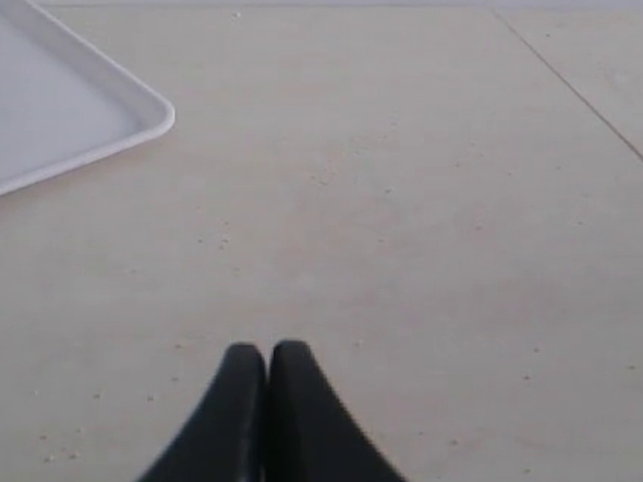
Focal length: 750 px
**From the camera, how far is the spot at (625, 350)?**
383 millimetres

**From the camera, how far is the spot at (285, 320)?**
369 millimetres

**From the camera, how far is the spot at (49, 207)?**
414 millimetres

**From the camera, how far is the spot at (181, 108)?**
512 millimetres

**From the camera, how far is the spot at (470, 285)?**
406 millimetres

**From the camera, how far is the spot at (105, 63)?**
527 millimetres

